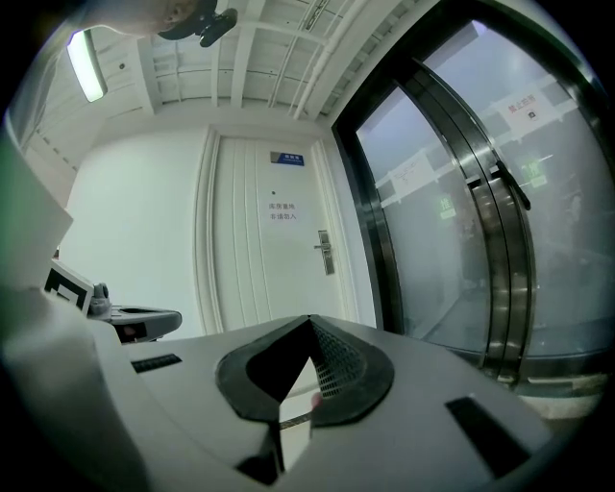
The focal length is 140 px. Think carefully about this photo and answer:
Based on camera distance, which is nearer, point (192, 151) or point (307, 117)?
point (192, 151)

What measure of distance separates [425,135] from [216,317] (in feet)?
5.591

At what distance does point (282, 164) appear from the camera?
1.062 meters

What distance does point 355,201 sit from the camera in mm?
1236

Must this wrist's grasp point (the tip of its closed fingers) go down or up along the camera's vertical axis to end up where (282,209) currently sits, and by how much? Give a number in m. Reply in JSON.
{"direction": "up", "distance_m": 0.314}

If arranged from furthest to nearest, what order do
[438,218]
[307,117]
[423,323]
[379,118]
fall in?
[307,117] → [379,118] → [423,323] → [438,218]

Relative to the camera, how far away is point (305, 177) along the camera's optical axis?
1122 mm

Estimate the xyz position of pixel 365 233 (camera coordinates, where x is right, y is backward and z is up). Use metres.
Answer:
(0.468, -1.157, 0.100)

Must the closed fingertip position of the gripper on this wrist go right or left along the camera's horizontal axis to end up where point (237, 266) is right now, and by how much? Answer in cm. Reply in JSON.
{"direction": "left", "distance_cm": 42.1}

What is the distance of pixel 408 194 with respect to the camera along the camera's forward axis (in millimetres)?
880

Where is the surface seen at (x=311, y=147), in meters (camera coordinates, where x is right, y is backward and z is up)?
(0.024, -1.222, 0.935)

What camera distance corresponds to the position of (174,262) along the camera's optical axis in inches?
25.12

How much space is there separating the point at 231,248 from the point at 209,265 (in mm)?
165

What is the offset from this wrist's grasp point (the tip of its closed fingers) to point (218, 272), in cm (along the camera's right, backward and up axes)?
(-52.3, -65.6, -10.2)

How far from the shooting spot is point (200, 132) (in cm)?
80.5

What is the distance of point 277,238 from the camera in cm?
94.3

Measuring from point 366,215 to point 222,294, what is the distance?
1.207 m

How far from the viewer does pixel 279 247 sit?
3.074 feet

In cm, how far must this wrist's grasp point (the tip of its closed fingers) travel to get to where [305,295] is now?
87.9

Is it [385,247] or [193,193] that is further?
[385,247]

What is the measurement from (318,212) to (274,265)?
1.719ft

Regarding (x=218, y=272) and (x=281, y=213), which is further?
(x=281, y=213)

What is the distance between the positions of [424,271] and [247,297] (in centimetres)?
116.0

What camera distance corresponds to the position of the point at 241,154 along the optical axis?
3.108 feet

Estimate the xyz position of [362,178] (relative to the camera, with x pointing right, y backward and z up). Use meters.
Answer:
(0.501, -1.242, 0.635)

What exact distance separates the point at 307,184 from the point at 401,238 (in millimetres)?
844

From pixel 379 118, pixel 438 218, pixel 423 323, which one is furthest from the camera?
pixel 379 118
